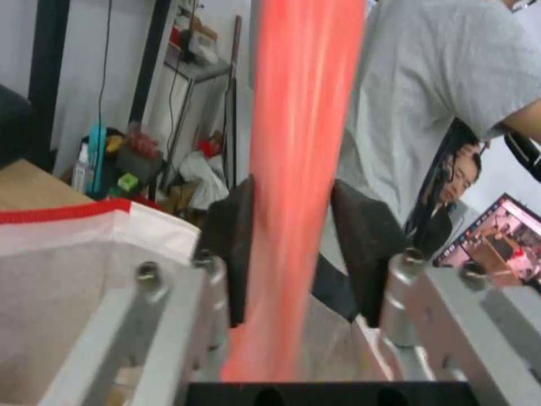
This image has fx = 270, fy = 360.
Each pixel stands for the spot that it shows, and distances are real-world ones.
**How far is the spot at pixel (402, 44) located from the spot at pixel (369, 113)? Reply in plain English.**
Taking depth into account, the spot at pixel (402, 44) and the spot at pixel (369, 113) are 14.0 cm apart.

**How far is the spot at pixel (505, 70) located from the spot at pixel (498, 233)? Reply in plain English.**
Taking depth into account, the spot at pixel (505, 70) and the spot at pixel (498, 233) are 89.9 cm apart.

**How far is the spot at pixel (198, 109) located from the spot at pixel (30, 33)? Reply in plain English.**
Taking depth into account, the spot at pixel (198, 109) and the spot at pixel (30, 33) are 133.2 cm apart.

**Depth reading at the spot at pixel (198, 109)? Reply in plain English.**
The spot at pixel (198, 109) lies at roughly 200.5 cm from the camera.

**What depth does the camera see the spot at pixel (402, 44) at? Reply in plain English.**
In this image, the depth of the spot at pixel (402, 44) is roughly 67.0 cm.

